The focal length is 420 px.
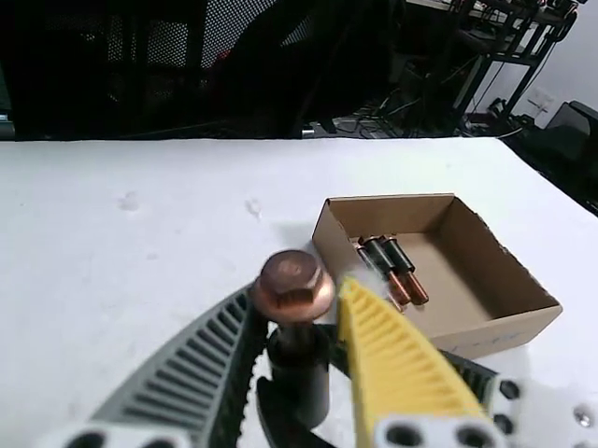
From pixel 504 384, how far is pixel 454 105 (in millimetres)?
2249

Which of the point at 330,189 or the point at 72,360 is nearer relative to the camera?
the point at 72,360

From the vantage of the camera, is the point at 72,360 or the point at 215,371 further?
the point at 72,360

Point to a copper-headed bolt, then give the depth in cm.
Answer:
(291, 283), 10.4 cm

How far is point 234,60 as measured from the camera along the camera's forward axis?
0.573 meters

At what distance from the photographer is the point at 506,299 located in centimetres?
37.7

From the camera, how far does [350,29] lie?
57.0 centimetres

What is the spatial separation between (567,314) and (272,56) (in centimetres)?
47.7

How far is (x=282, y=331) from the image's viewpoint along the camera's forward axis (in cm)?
11.3

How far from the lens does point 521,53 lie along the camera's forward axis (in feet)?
5.806

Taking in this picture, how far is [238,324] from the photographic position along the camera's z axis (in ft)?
0.341

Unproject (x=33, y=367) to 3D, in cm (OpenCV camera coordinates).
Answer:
(-15.6, 8.4, 24.8)

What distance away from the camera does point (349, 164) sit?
1.670 feet

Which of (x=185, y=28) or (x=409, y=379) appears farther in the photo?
(x=185, y=28)

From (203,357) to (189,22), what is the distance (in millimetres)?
510

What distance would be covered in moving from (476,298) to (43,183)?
396 millimetres

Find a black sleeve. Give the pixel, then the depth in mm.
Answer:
[299, 374], 115 mm

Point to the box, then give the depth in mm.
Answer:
(486,327), 297 mm

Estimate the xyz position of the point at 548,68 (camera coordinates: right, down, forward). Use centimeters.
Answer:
(127.8, -80.5, 217.6)

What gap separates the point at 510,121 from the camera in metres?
2.473
